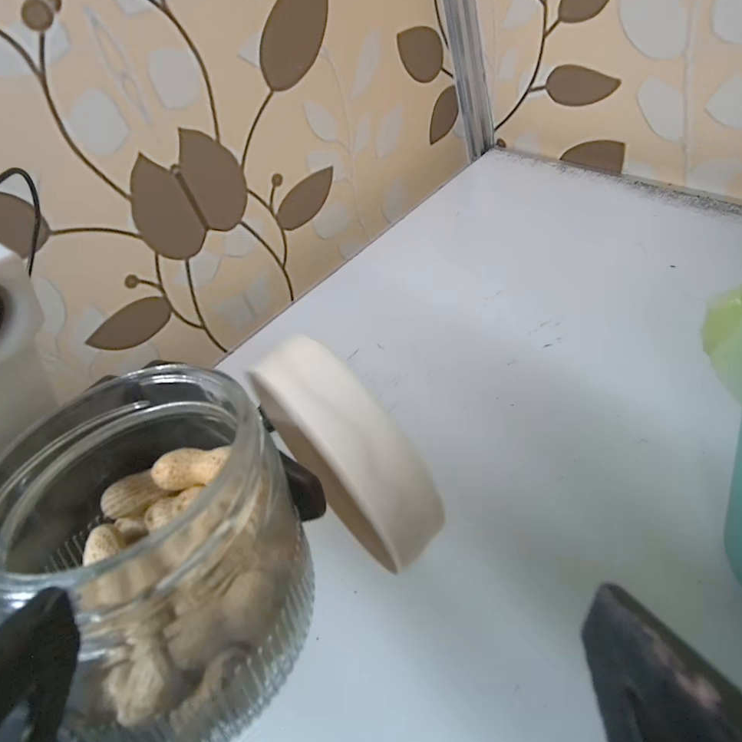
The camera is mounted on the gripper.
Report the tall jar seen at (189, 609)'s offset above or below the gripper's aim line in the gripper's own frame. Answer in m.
0.020 meters down

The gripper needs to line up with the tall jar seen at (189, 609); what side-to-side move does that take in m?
0.031 meters to the left

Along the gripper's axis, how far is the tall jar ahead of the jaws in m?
approximately 0.016 meters

